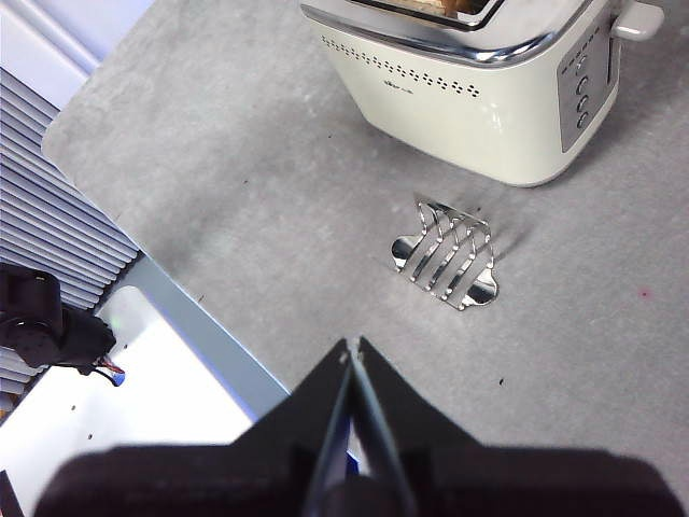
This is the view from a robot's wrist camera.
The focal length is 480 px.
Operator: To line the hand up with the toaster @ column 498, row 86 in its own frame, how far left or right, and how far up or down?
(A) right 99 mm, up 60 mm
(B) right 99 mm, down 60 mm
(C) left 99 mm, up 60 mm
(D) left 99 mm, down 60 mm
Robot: (A) right 99 mm, up 60 mm
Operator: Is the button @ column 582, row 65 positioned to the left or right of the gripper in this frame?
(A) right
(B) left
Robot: (A) right
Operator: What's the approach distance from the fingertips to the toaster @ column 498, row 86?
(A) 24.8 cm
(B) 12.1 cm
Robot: (A) 24.8 cm
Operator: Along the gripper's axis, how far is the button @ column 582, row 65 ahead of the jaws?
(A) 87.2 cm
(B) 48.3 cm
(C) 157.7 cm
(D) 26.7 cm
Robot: (D) 26.7 cm
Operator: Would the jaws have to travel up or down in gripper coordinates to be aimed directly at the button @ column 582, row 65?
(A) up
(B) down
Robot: (A) up
